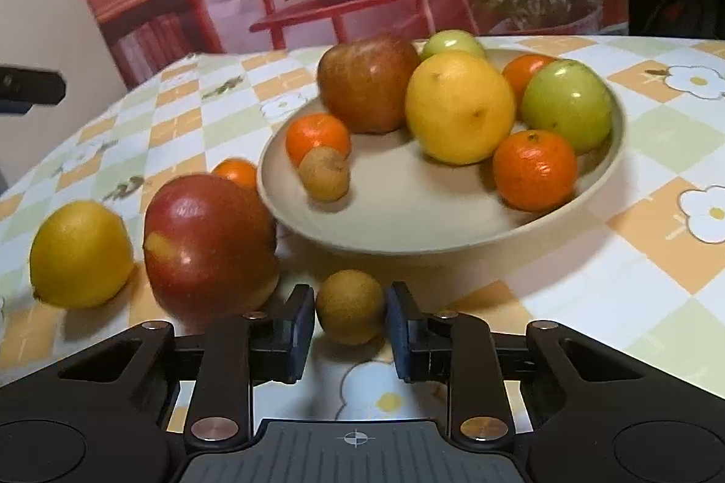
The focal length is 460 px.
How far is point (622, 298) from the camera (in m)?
0.15
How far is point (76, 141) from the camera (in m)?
0.48
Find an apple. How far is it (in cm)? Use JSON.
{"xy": [208, 246], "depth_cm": 16.9}
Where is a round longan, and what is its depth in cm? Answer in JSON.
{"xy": [351, 306], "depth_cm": 13.2}
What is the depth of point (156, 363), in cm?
7.6
